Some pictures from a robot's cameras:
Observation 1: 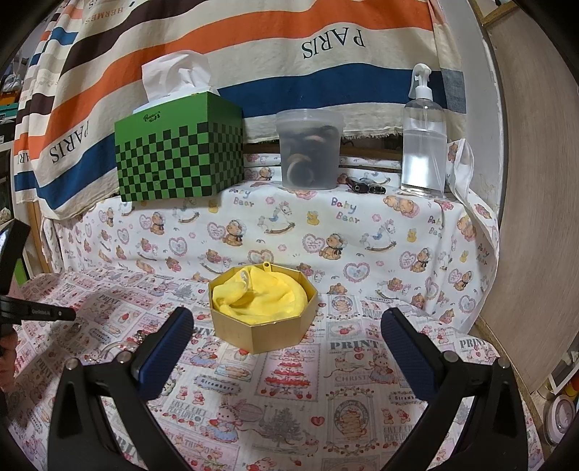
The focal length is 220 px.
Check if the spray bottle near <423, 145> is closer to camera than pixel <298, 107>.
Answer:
yes
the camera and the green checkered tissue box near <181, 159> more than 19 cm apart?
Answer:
yes
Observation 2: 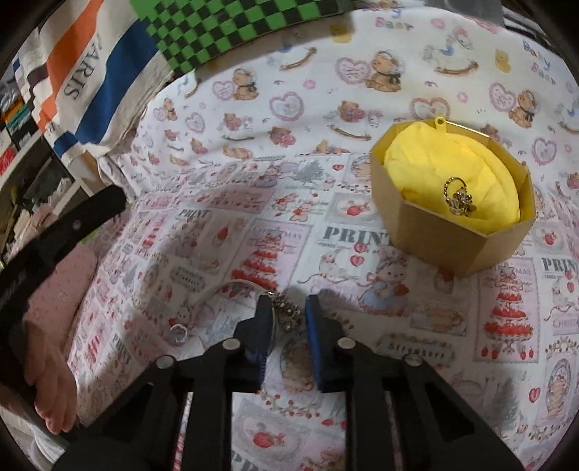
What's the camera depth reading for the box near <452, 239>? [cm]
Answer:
~8.9 cm
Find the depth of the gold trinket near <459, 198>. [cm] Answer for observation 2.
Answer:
~11.4 cm
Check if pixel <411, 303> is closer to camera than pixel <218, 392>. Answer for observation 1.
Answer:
no
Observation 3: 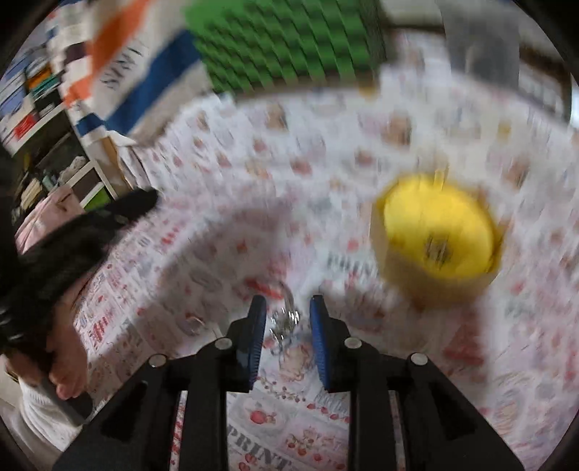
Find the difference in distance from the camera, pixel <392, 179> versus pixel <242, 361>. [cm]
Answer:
~13.7 cm
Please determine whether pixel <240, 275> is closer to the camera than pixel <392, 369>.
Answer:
no
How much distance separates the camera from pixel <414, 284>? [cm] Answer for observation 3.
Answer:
~13.6 cm
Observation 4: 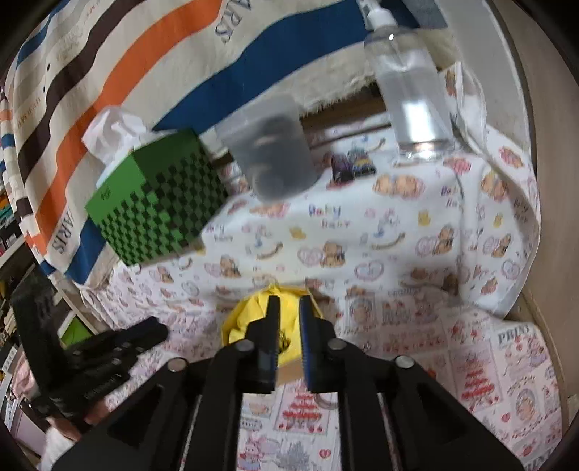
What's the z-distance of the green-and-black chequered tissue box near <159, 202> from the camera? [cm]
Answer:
~21.1 cm
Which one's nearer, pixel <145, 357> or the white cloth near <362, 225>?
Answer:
the white cloth near <362, 225>
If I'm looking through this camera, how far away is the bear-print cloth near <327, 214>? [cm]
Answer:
~20.4 cm
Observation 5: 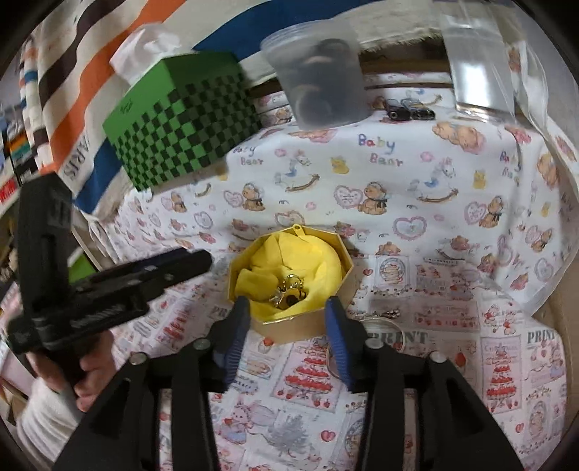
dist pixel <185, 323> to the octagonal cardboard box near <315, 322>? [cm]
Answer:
~16.5 cm
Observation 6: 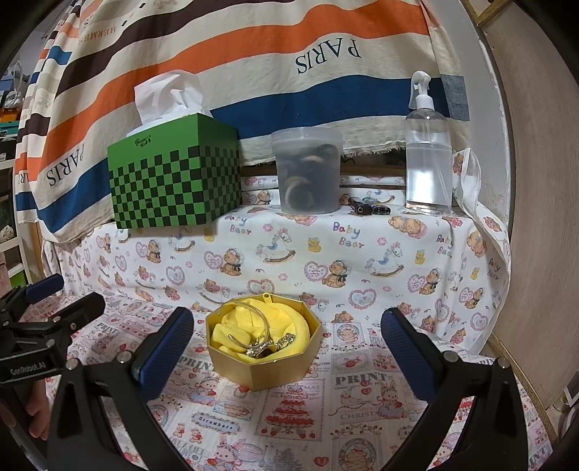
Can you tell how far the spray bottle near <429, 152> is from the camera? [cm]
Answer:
~23.6 cm
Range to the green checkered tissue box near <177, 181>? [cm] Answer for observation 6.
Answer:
~23.0 cm
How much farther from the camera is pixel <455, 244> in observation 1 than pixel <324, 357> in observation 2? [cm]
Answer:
16.9 cm
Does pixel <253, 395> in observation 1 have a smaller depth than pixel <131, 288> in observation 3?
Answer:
yes
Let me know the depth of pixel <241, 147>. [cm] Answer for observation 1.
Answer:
~33.6 cm
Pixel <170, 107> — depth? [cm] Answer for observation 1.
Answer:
~20.9 cm
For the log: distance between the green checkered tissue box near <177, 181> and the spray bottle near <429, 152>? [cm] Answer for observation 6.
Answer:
~32.3 cm
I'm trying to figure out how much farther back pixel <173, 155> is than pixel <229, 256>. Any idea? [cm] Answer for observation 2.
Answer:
~13.8 cm
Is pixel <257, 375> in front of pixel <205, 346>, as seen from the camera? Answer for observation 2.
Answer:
yes
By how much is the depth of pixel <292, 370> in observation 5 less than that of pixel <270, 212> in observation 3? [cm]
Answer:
9.2 cm
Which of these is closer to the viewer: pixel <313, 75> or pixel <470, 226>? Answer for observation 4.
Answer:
pixel <470, 226>
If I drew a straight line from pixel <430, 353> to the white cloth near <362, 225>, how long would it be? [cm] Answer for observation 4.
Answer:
~14.7 cm
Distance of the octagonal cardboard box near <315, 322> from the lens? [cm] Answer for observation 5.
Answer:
~17.1 cm
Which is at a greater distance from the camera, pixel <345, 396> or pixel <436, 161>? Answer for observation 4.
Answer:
pixel <436, 161>
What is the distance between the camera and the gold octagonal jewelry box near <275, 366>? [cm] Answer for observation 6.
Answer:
~17.4 cm
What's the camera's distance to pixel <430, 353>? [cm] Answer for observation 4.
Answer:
~16.6 cm
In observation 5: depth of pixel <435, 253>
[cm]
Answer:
~20.5 cm
